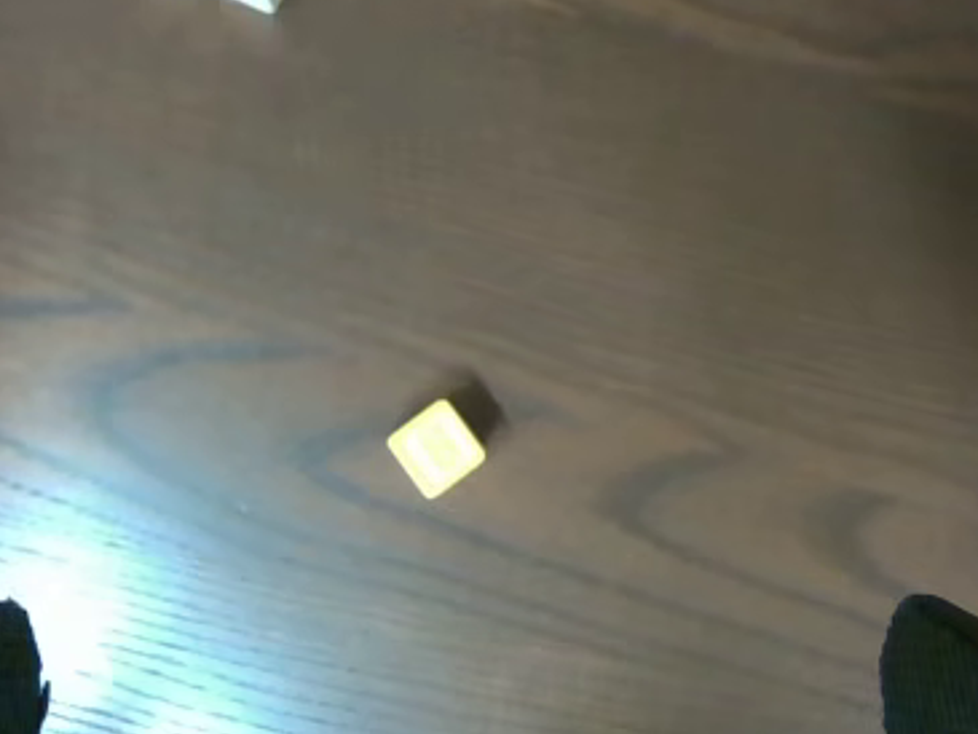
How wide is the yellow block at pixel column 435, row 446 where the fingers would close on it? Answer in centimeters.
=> 2.9 centimeters
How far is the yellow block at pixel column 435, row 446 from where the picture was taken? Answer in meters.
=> 0.353 meters
